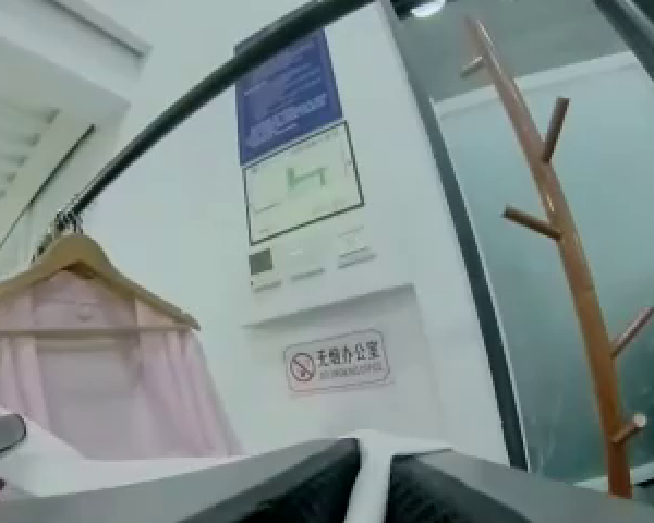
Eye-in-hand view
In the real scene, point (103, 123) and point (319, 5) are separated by 1.52m, point to point.
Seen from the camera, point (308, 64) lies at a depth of 0.79m.
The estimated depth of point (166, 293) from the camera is 0.93m.
